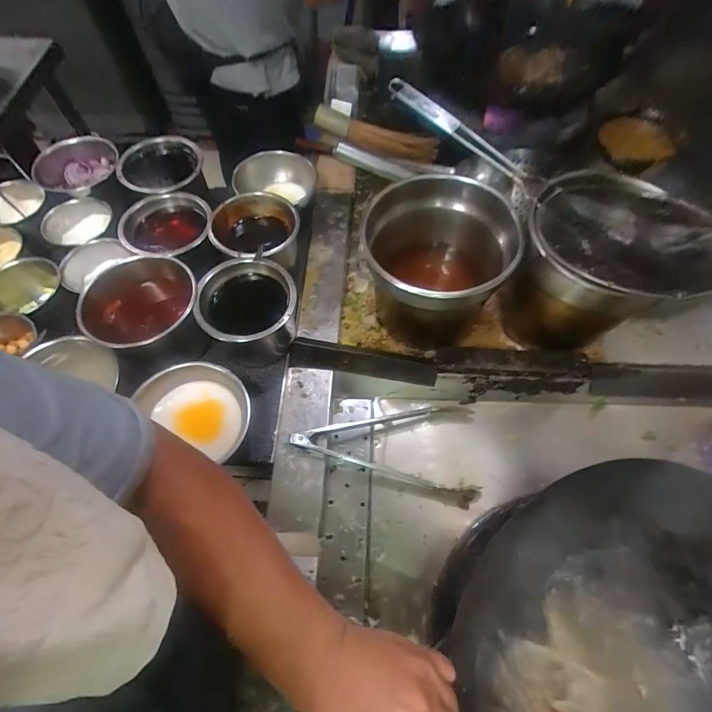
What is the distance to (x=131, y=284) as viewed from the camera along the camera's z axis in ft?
2.193

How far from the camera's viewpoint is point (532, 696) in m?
0.401

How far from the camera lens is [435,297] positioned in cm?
51.1

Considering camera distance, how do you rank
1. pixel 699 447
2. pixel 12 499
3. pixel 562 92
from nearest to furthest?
pixel 12 499 < pixel 699 447 < pixel 562 92

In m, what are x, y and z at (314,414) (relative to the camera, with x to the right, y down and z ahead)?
(-0.069, 0.098, 0.642)

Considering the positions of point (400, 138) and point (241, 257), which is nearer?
point (241, 257)

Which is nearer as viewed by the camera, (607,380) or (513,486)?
(513,486)

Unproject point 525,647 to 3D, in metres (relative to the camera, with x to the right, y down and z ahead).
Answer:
(0.186, 0.320, 0.423)

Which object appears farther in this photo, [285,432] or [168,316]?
[168,316]

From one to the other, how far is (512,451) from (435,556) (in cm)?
20.4

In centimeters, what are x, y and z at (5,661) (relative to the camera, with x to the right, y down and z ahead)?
(-11.9, 10.4, 13.1)

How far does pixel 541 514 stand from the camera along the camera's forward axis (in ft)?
1.396

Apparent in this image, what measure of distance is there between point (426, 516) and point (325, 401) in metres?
0.237

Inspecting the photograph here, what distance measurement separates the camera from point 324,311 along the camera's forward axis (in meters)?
0.706

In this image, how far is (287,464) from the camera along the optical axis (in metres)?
0.593

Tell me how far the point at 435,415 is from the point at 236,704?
1.468 feet

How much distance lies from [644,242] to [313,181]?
0.641 meters

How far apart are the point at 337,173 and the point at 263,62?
0.868ft

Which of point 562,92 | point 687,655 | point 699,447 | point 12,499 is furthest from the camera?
point 562,92

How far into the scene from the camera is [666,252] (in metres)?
0.539

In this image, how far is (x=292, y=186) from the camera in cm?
88.3

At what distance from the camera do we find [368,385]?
661mm

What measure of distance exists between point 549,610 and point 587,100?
3.470 feet
